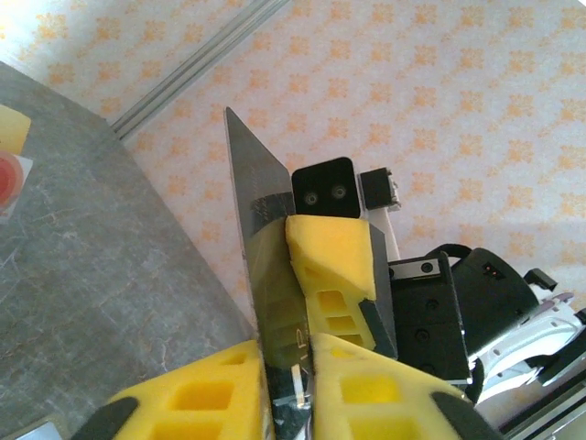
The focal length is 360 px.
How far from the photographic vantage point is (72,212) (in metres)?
0.468

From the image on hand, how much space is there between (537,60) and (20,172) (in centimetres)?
89.8

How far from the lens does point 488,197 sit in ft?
2.377

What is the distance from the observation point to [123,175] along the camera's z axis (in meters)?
0.696

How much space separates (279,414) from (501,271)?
0.202 meters

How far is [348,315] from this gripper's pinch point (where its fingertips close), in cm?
4.3

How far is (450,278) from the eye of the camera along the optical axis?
0.177 meters

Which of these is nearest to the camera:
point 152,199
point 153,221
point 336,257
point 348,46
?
point 336,257

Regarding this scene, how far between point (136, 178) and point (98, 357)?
0.483m

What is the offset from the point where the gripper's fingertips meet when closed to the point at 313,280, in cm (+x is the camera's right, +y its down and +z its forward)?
(0.7, -1.4, 3.0)

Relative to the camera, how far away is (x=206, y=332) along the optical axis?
55.5cm

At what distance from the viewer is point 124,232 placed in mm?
550

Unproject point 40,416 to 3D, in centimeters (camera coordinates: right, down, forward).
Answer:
(-17.9, 14.1, 25.8)

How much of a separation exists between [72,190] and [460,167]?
27.69 inches

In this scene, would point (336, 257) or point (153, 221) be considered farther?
point (153, 221)

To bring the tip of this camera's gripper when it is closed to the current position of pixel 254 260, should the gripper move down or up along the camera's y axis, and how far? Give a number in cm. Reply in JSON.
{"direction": "up", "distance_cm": 2.5}

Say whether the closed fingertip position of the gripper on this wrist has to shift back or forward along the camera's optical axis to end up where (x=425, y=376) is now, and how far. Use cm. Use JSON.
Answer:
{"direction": "back", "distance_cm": 2.5}

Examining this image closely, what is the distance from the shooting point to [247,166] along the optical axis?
0.099 m

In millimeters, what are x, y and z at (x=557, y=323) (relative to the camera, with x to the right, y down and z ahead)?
(273, 104, 363)

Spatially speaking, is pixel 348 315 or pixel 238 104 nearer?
pixel 348 315

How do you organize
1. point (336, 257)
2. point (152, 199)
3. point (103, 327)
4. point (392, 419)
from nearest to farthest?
point (392, 419) → point (336, 257) → point (103, 327) → point (152, 199)

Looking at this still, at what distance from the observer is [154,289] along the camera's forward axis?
1.680ft

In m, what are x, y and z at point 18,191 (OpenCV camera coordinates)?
(-0.218, -0.024, 0.289)

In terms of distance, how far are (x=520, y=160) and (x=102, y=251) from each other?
770 mm

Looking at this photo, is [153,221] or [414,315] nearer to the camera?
[414,315]

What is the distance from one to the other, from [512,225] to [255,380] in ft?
2.580

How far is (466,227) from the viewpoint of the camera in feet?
2.385
